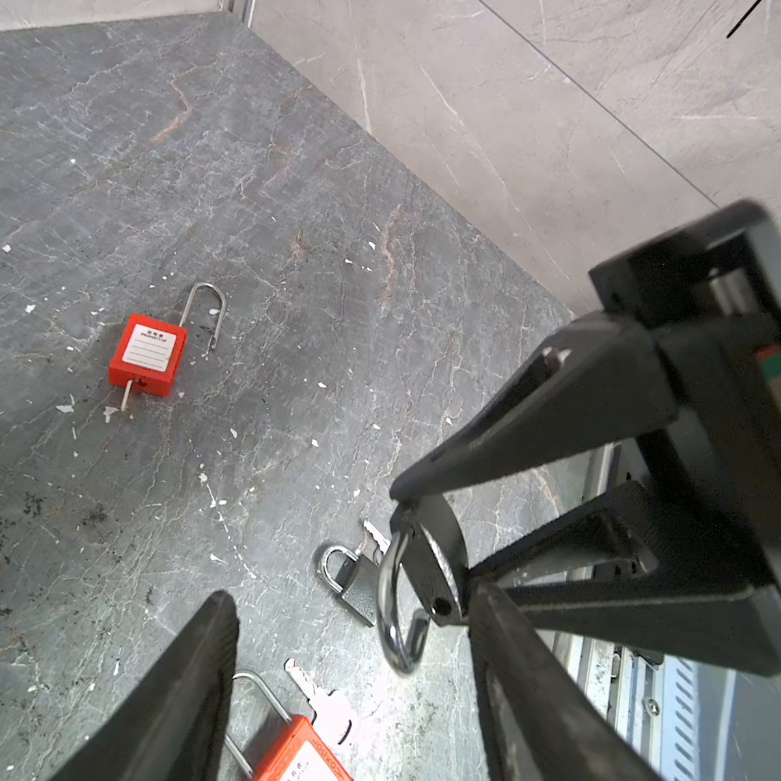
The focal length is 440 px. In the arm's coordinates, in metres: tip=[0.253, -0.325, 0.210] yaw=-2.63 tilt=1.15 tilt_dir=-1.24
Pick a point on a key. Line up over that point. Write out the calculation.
Key: at (336, 717)
Where the gripper would land: (214, 688)
Gap right in the image ≈ 0.072 m
Gap up in the image ≈ -0.012 m
Image right, in the arm's axes = (cos(yaw), sin(yaw)) = (cos(-2.63), sin(-2.63)) = (-0.872, -0.490)
Image up, in the arm's axes = (-sin(yaw), cos(yaw)) = (0.490, -0.872)
Move = gap right · image right + gap up · image up = 0.072 · (-0.872, -0.490) + (-0.012) · (0.490, -0.872) = (-0.069, -0.025) m
Goal = tip + move = (0.253, -0.325) + (-0.069, -0.025) = (0.184, -0.350) m
Distance to move = √((-0.069)² + (-0.025)²) = 0.073 m
Lined up before moving (within 0.02 m)? 0.073 ≥ 0.02, so no
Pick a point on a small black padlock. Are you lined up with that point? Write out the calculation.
Small black padlock: at (358, 592)
Where the gripper would land: (214, 688)
Gap right in the image ≈ 0.080 m
Gap up in the image ≈ 0.049 m
Image right, in the arm's axes = (cos(yaw), sin(yaw)) = (cos(-2.63), sin(-2.63)) = (-0.872, -0.490)
Image up, in the arm's axes = (-sin(yaw), cos(yaw)) = (0.490, -0.872)
Move = gap right · image right + gap up · image up = 0.080 · (-0.872, -0.490) + 0.049 · (0.490, -0.872) = (-0.046, -0.082) m
Goal = tip + move = (0.253, -0.325) + (-0.046, -0.082) = (0.207, -0.407) m
Distance to move = √((-0.046)² + (-0.082)²) = 0.094 m
Lined up (within 0.02 m)? 0.094 ≥ 0.02, so no
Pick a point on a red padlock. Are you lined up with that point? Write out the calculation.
Red padlock: at (145, 362)
Where the gripper would land: (214, 688)
Gap right in the image ≈ -0.080 m
Gap up in the image ≈ 0.166 m
Image right, in the arm's axes = (cos(yaw), sin(yaw)) = (cos(-2.63), sin(-2.63)) = (-0.872, -0.490)
Image up, in the arm's axes = (-sin(yaw), cos(yaw)) = (0.490, -0.872)
Move = gap right · image right + gap up · image up = -0.080 · (-0.872, -0.490) + 0.166 · (0.490, -0.872) = (0.151, -0.106) m
Goal = tip + move = (0.253, -0.325) + (0.151, -0.106) = (0.404, -0.431) m
Distance to move = √(0.151² + (-0.106)²) = 0.184 m
Lined up (within 0.02 m)? 0.184 ≥ 0.02, so no
